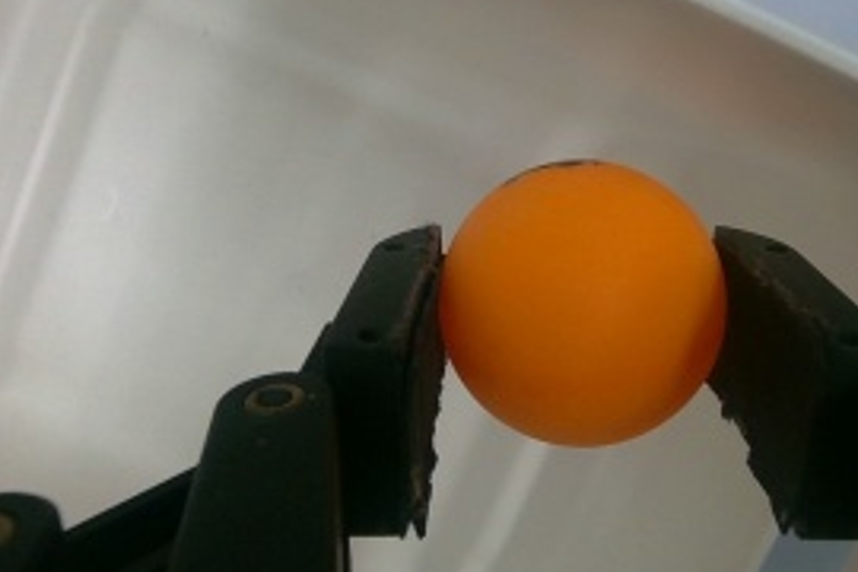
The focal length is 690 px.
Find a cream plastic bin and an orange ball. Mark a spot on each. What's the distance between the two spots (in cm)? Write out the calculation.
Cream plastic bin: pixel (211, 65), depth ≈ 22.1 cm
Orange ball: pixel (579, 293), depth ≈ 7.7 cm
Gap across the image ≈ 12.3 cm
Depth gap = 22.1 − 7.7 = 14.4 cm
Straight-line distance = √(gap across the image² + depth gap²) = √(12.3² + 14.4²) = 18.9 cm
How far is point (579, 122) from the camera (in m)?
0.22
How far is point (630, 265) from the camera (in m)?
0.08
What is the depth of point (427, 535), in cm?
23.1
